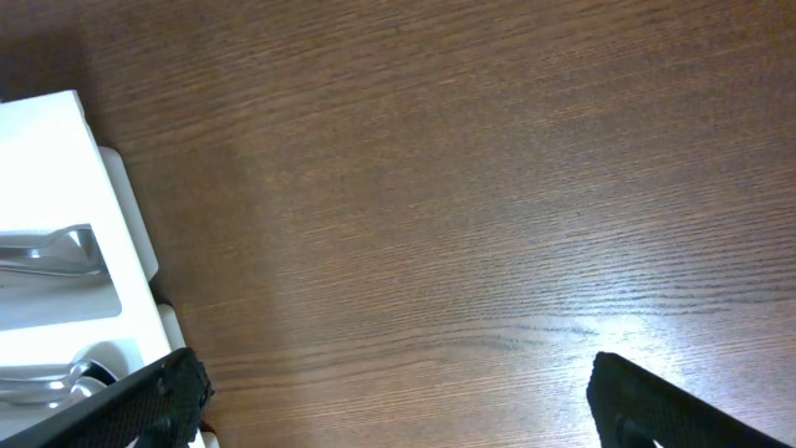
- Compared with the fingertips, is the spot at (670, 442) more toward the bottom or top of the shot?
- bottom
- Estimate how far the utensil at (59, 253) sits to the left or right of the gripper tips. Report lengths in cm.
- left: 21.8 cm
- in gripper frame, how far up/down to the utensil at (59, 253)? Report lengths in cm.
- down: 5.4 cm
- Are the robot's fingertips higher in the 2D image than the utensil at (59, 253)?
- no
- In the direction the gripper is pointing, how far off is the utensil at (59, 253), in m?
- 0.153 m
